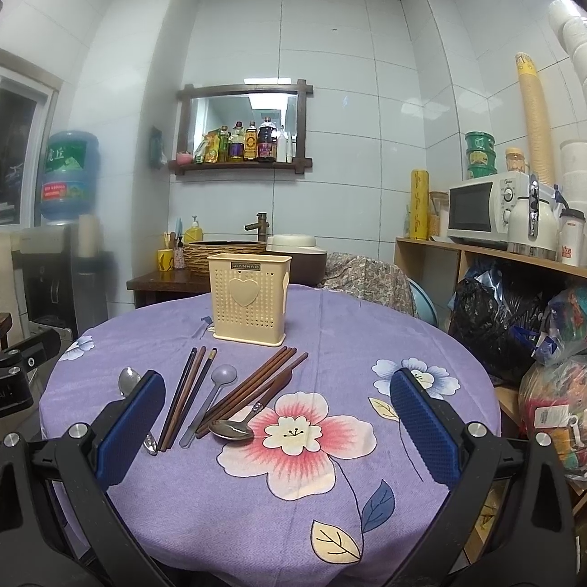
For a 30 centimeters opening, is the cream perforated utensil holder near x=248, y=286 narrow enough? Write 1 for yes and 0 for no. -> 1
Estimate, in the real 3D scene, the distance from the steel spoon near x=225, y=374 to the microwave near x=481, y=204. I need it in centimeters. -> 102.4 centimeters
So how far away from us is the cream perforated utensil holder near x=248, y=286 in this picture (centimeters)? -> 47.3 centimeters
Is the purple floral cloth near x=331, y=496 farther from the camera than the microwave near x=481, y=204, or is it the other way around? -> the microwave
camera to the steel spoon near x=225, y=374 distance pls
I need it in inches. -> 14.5 inches
